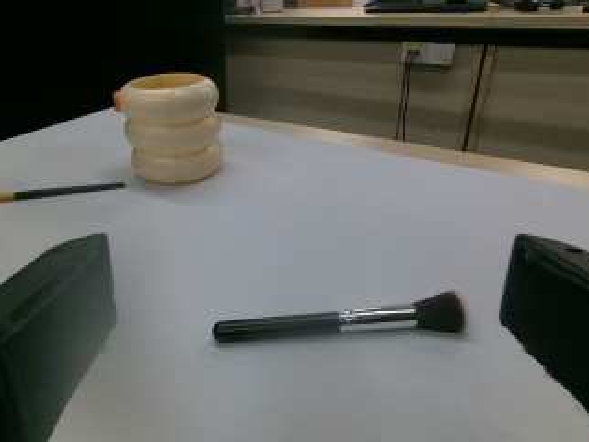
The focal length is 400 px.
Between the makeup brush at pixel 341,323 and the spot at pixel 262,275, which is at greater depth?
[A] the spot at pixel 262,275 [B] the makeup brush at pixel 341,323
[A] the spot at pixel 262,275
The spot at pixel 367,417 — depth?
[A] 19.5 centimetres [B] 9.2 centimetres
[A] 19.5 centimetres
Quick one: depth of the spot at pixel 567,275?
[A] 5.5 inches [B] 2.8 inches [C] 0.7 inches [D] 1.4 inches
[B] 2.8 inches
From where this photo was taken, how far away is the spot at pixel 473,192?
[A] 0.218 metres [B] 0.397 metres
[B] 0.397 metres
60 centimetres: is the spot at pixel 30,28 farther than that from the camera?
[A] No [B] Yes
[B] Yes
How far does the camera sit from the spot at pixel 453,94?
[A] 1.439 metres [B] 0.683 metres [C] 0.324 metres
[A] 1.439 metres
